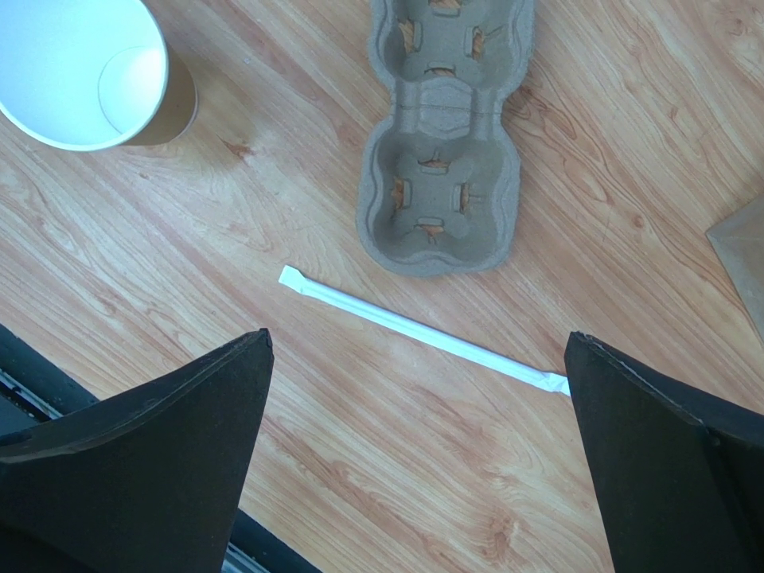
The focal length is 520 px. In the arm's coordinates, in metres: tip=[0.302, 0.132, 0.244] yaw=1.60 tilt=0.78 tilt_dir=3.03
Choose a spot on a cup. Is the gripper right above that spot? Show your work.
Cup: pixel (84, 72)
Going straight down, the gripper lands at: (380, 274)
Gap right in the picture ≈ -0.168 m
Gap up in the picture ≈ 0.125 m
Picture right, in the arm's axes = (cos(yaw), sin(yaw)) = (cos(1.60), sin(1.60)) = (-0.029, 1.000)
Picture up, in the arm's axes = (-sin(yaw), cos(yaw)) = (-1.000, -0.029)
Move = gap right × picture right + gap up × picture up = -0.168 × (-0.029, 1.000) + 0.125 × (-1.000, -0.029) = (-0.120, -0.172) m
New position = tip + move = (0.302, 0.132) + (-0.120, -0.172) = (0.182, -0.040) m
Length of the move = √((-0.120)² + (-0.172)²) = 0.210 m
Lined up (within 0.02 m)? 0.210 ≥ 0.02, so no
